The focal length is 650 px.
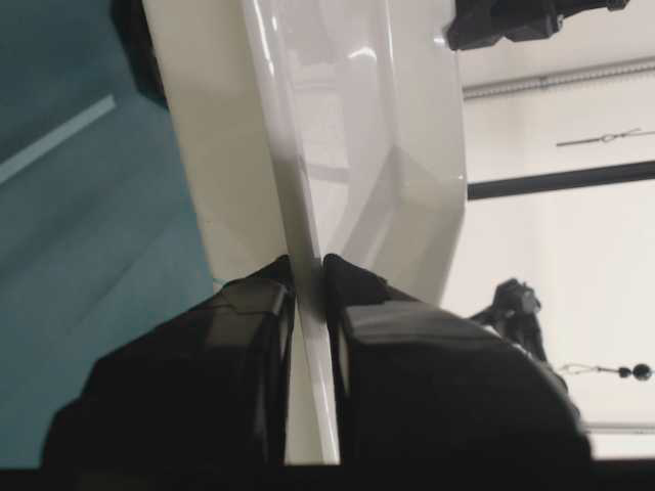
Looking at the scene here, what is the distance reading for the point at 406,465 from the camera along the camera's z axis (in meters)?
0.076

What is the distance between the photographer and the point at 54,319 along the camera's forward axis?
543 millimetres

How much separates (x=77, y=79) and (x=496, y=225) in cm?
121.6

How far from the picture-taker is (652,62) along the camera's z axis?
1.407 meters

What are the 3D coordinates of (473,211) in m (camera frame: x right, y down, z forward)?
(0.392, -0.076, 1.618)

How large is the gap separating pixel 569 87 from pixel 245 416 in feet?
5.056

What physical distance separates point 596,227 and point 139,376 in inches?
64.10

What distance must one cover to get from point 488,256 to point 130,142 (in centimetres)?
116.8

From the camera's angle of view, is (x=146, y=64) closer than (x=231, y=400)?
No

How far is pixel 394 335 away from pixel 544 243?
1598 mm

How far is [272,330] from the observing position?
4.46 inches

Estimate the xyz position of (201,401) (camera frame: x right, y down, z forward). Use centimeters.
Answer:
(-1.5, 2.1, 8.7)

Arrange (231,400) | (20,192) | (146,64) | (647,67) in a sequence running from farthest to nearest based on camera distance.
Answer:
(647,67), (146,64), (20,192), (231,400)

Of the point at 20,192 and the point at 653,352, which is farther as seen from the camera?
the point at 653,352

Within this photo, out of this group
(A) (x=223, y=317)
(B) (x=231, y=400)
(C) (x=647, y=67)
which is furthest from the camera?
(C) (x=647, y=67)

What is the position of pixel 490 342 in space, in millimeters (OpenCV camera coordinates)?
(27, 16, 101)

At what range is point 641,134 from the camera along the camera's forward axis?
1458 millimetres

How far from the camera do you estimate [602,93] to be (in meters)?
1.451

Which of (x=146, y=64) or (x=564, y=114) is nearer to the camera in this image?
(x=146, y=64)

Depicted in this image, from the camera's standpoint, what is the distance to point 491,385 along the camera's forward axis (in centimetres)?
9.1

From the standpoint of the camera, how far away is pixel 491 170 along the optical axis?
1565mm

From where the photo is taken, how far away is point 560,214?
1.569 metres

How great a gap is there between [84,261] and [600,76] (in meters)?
1.260
